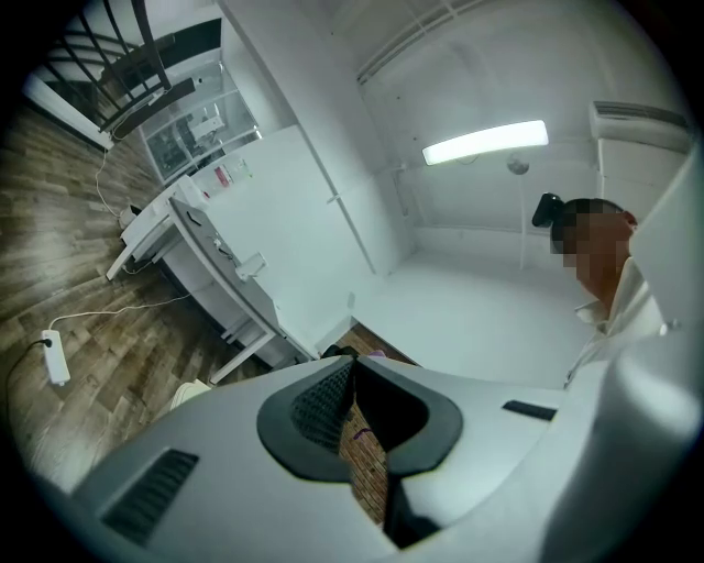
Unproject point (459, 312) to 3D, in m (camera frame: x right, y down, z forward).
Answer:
(1.122, 0.386, 1.563)

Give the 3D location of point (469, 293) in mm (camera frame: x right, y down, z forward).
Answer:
(1334, 193, 1681)

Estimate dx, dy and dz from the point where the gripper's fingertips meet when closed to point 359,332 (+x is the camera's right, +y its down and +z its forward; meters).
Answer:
(0.081, 0.720, 2.103)

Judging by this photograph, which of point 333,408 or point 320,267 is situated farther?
point 320,267

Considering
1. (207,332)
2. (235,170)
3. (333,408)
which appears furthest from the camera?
(207,332)

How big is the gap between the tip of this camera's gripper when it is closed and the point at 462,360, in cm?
157.8

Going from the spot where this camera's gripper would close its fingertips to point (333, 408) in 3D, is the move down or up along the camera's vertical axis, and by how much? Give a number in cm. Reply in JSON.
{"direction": "down", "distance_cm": 2.2}

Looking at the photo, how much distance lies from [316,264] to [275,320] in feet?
3.002

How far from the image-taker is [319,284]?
211.5 centimetres

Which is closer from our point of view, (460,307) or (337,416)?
(337,416)

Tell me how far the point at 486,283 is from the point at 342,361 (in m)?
2.202

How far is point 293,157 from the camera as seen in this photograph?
5.284 ft

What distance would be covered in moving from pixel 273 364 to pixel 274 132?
2895 millimetres

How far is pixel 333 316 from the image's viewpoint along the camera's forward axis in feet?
7.554

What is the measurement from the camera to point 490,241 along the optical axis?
68.86 inches

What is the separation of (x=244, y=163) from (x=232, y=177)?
181 mm

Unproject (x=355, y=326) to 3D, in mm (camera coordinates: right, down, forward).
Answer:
(46, 719, 2343)

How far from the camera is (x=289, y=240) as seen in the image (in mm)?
1813

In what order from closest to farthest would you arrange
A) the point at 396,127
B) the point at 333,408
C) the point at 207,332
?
the point at 333,408, the point at 207,332, the point at 396,127

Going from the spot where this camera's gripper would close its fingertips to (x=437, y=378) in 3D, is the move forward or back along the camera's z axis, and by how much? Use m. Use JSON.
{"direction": "back", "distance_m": 0.042}

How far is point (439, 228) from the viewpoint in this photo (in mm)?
2315

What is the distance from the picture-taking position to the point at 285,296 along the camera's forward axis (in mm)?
1904

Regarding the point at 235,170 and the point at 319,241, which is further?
the point at 319,241

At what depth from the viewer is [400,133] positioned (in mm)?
1931

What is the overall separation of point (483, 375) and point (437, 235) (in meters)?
2.049

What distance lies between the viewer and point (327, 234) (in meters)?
2.045

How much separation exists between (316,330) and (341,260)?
1.026 meters
